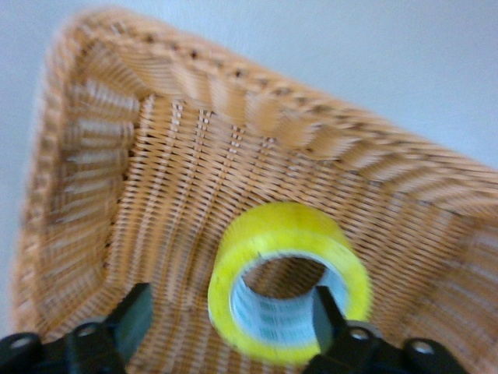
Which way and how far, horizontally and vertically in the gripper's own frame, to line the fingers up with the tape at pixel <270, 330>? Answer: 25 mm right; 54 mm down
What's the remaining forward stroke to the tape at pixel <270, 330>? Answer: 67 mm
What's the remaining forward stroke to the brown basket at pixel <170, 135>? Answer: 68 mm
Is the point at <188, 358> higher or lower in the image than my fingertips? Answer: lower
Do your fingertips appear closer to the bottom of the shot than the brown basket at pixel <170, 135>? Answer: yes
